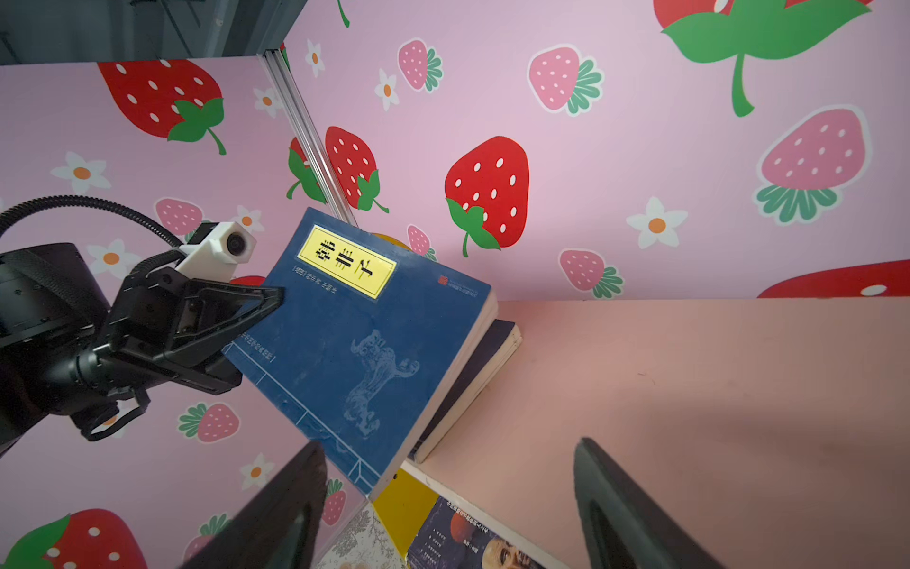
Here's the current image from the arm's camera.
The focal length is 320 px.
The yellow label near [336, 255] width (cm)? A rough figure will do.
Roughly 3 centimeters
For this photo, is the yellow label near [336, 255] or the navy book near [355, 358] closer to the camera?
The navy book
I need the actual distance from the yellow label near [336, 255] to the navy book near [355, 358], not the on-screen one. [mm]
Roughly 87 millimeters
